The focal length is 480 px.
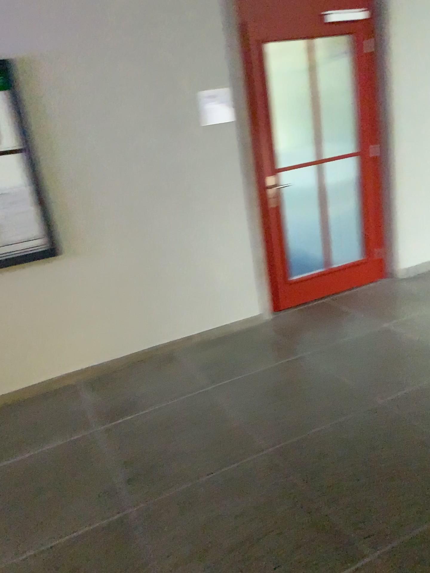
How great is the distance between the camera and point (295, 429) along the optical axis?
2.35 metres

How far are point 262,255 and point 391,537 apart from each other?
88.7 inches

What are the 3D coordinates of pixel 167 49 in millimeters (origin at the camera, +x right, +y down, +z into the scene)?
(-290, -1459, 3000)

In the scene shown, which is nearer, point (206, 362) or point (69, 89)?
point (69, 89)

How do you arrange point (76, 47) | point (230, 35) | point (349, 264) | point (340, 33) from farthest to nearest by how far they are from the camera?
point (349, 264)
point (340, 33)
point (230, 35)
point (76, 47)

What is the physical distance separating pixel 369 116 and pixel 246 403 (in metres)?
2.52

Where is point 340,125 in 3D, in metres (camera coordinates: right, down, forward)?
(1.01, -1.24, 3.79)

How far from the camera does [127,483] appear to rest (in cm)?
215

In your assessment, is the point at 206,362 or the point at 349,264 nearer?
the point at 206,362

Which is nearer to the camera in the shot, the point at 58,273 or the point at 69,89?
the point at 69,89

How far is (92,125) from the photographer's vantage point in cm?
291

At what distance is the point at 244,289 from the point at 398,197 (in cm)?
152

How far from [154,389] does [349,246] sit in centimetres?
229

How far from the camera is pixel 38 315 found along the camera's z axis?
9.91 ft

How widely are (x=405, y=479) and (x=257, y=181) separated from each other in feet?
7.16

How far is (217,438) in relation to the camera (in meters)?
2.37

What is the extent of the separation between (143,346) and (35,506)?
141cm

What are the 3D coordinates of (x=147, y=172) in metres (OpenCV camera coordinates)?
(-0.43, -0.71, 3.12)

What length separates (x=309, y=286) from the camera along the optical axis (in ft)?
12.9

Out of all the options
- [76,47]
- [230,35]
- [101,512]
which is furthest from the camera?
[230,35]

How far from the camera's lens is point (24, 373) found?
3059mm

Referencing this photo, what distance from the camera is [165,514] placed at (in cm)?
194

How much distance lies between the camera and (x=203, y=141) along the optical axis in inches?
127
